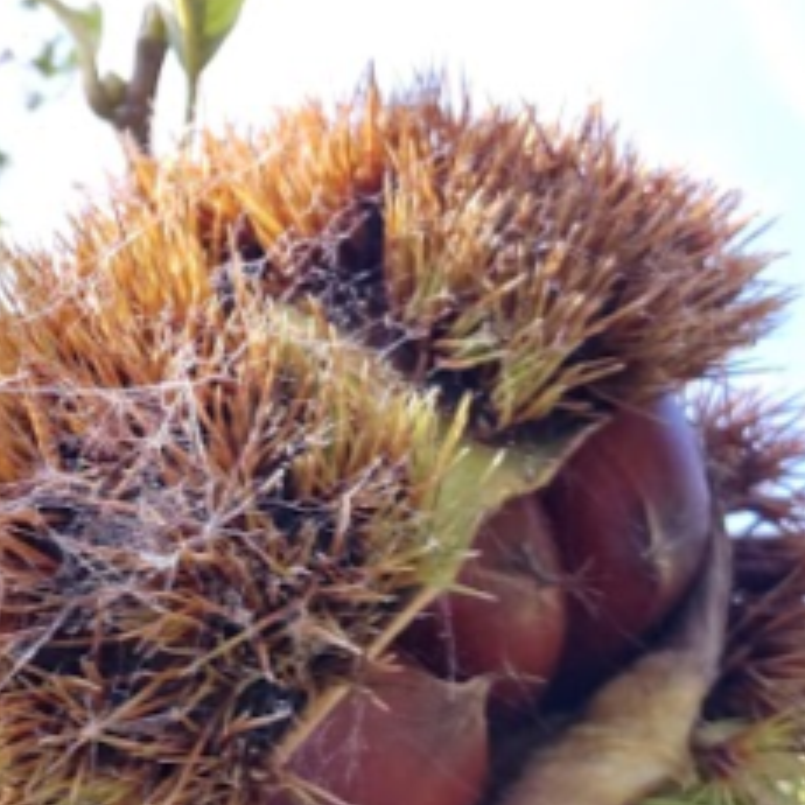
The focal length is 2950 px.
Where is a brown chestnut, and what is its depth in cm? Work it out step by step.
Location: (628, 533)
Endpoints: (589, 687), (663, 397)
Span in pixels = √((663 - 589)² + (687 - 397)²) = 299 px
True span ≈ 2.6 cm
Depth = focal length · true span / span in pixels = 2950 · 2.6 / 299 = 25.7 cm
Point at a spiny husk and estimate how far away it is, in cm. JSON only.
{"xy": [264, 568], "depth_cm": 23.4}
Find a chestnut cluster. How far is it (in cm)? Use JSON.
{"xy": [491, 659], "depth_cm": 24.8}
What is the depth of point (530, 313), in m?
0.248
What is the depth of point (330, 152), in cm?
25.8
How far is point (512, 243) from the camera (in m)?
0.252
